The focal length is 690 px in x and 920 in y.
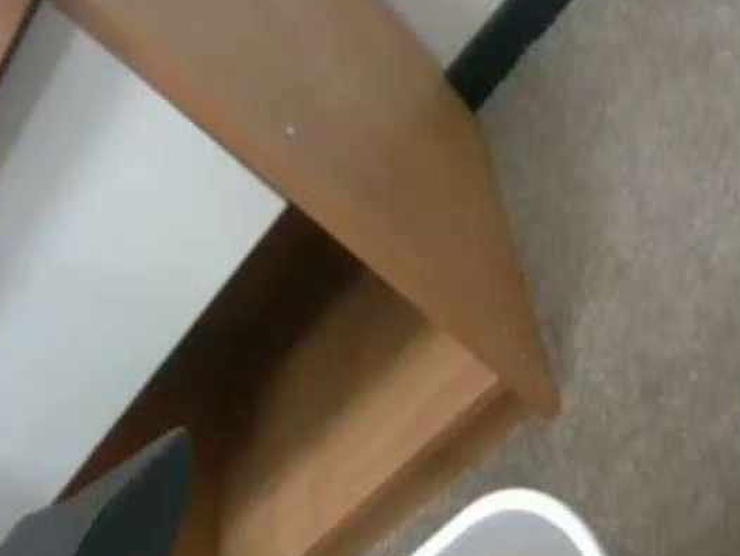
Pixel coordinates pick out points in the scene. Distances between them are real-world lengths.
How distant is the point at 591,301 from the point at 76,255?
412 millimetres

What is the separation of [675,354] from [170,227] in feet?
1.25

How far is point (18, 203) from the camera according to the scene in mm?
395

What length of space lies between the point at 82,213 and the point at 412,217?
22.8 cm

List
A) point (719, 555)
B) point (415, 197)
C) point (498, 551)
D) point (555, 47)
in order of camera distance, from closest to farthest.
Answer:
point (498, 551), point (719, 555), point (415, 197), point (555, 47)

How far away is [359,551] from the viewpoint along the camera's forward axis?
0.67 metres

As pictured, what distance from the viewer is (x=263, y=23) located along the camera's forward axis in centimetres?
47.7

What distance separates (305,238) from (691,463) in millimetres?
488

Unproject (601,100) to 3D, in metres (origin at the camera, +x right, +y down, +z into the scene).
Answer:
(0.228, -0.130, 0.670)

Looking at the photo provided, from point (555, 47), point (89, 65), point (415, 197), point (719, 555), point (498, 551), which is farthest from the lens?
point (555, 47)

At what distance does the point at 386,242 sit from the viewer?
46.6 cm

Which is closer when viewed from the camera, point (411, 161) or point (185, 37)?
point (185, 37)

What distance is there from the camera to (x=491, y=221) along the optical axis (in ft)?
2.19

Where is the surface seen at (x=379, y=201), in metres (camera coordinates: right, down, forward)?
(0.008, -0.039, 0.487)

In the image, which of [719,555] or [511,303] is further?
[511,303]

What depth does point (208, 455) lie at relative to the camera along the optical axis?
0.79m

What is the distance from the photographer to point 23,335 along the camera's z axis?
0.45m

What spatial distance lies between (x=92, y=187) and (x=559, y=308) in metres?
0.40

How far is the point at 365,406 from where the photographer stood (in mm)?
656

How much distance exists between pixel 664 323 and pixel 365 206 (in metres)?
0.26

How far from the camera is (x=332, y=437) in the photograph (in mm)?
675

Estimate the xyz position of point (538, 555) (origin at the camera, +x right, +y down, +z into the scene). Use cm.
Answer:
(6.5, 8.0, 25.4)

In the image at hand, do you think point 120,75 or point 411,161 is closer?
point 120,75
